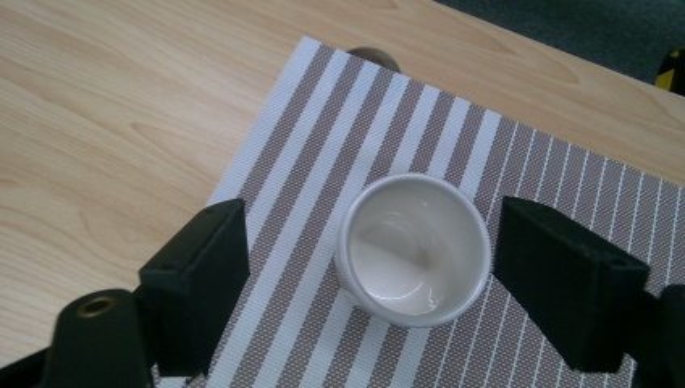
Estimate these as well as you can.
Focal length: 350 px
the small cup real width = 0.062 meters.
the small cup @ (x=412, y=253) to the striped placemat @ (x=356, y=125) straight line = 0.091 meters.
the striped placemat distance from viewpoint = 0.233 meters.
